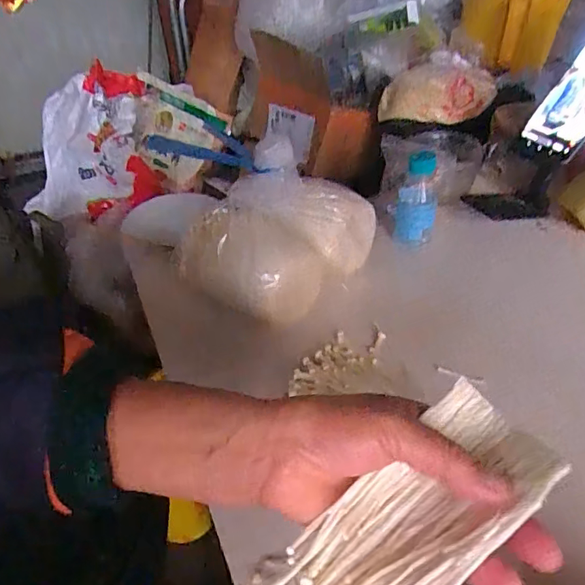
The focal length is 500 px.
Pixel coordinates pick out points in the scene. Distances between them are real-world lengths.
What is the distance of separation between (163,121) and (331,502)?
0.795m

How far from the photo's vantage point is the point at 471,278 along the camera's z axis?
597 millimetres

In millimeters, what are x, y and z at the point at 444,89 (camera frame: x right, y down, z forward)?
(213, -285, 716)

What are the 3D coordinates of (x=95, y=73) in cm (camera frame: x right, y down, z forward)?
(-34.8, -38.5, 89.0)

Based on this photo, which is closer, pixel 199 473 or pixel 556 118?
pixel 199 473

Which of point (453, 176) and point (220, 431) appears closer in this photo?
point (220, 431)

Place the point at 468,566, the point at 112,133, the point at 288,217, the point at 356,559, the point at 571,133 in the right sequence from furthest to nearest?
the point at 112,133 → the point at 571,133 → the point at 288,217 → the point at 356,559 → the point at 468,566

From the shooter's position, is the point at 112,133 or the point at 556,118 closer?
the point at 556,118

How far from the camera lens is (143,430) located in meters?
0.258

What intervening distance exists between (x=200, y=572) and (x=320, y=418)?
0.623 meters

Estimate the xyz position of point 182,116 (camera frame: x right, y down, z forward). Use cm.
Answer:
(-19.9, -31.7, 90.8)

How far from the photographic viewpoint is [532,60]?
2.584ft

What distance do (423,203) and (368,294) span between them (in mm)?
121

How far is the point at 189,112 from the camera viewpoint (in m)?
0.909

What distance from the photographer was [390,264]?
1.947 ft

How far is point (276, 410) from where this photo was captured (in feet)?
0.801

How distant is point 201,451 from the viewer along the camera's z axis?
24.8 centimetres

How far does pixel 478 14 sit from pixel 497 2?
0.031m

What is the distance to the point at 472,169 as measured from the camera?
0.611m

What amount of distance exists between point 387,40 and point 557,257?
1.336 feet

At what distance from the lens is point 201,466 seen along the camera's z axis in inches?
9.77

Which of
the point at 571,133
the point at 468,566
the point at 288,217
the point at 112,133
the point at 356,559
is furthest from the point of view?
the point at 112,133

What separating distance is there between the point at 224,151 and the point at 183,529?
64.4 cm
